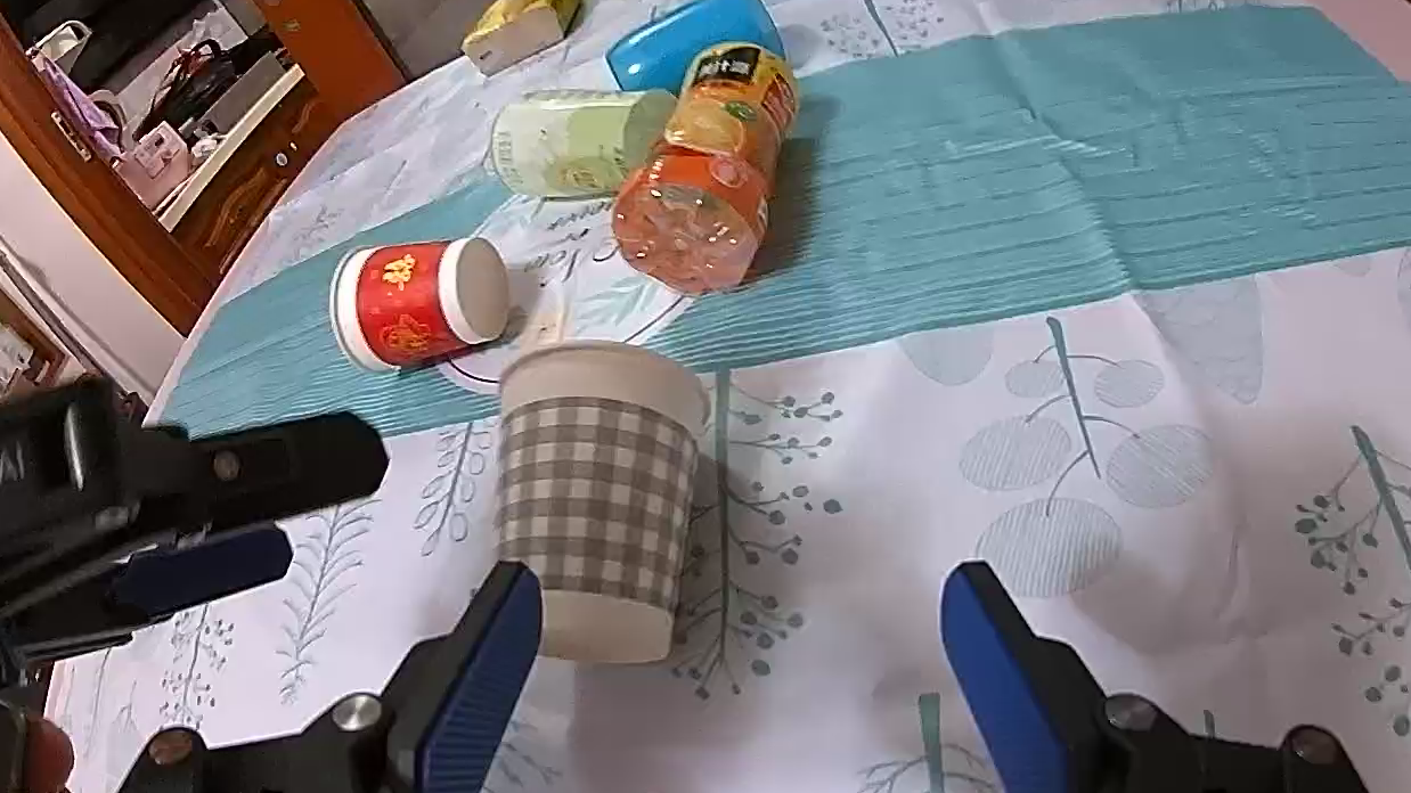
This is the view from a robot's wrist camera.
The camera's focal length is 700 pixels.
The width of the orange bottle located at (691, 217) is 2 inches.
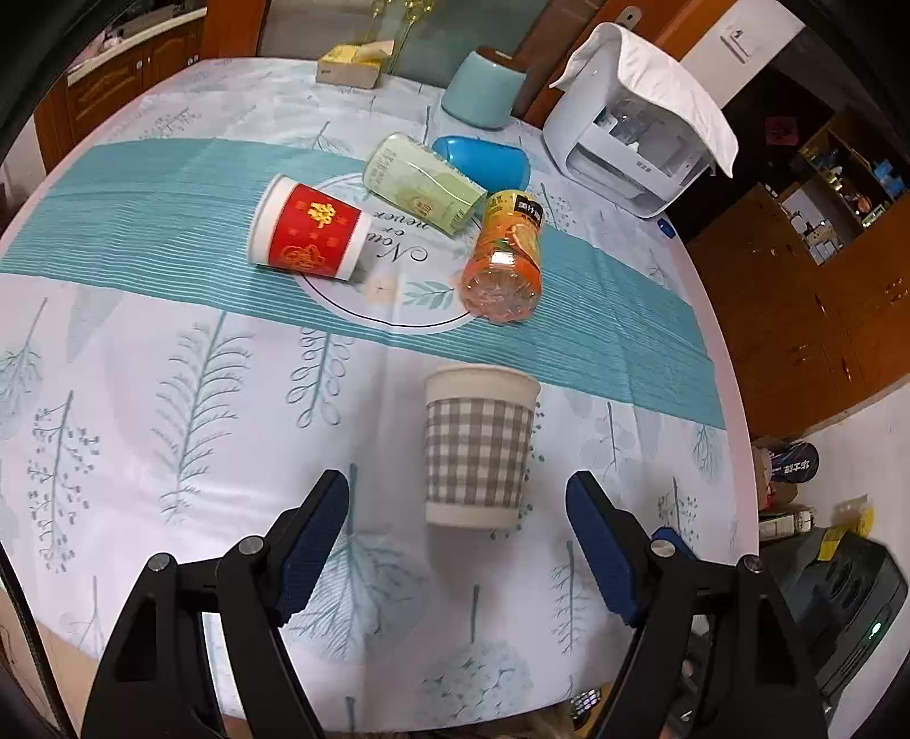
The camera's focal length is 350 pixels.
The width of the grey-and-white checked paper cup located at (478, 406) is 2 inches.
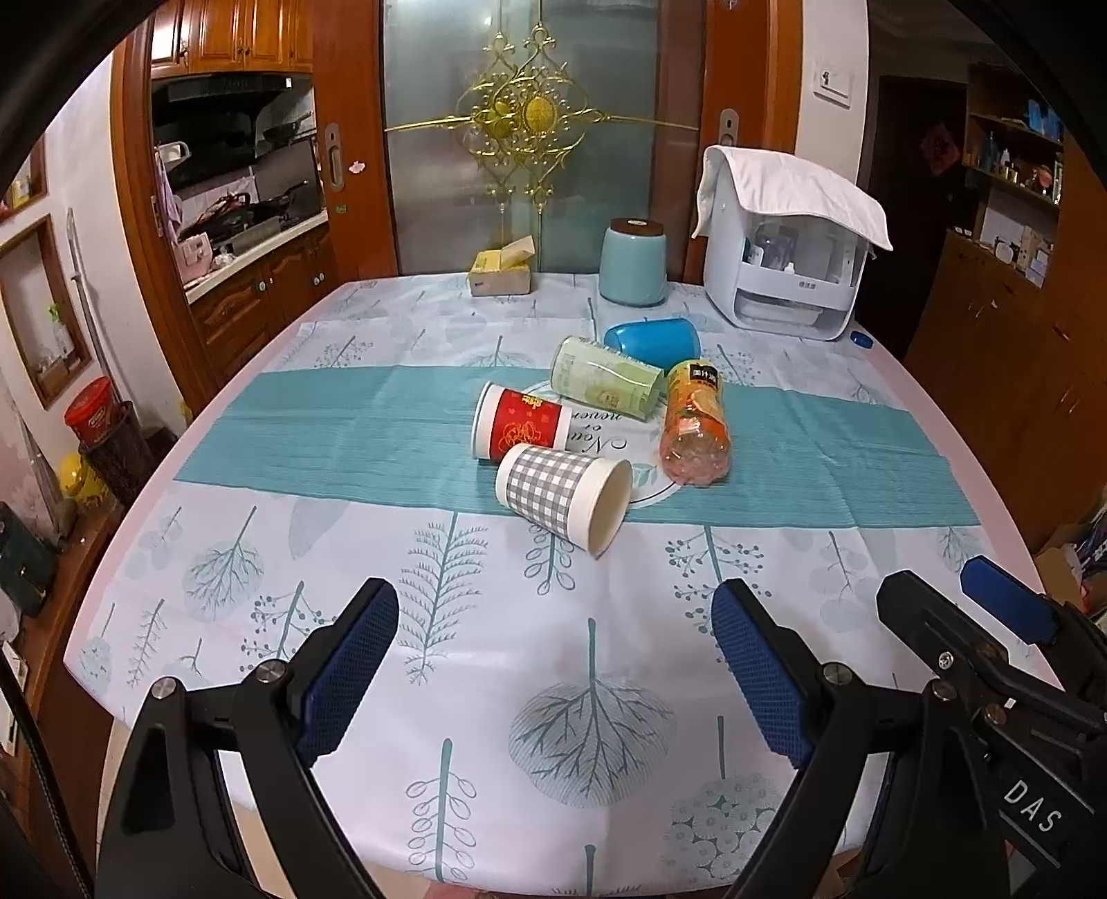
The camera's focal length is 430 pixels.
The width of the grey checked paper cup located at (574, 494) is 2 inches.
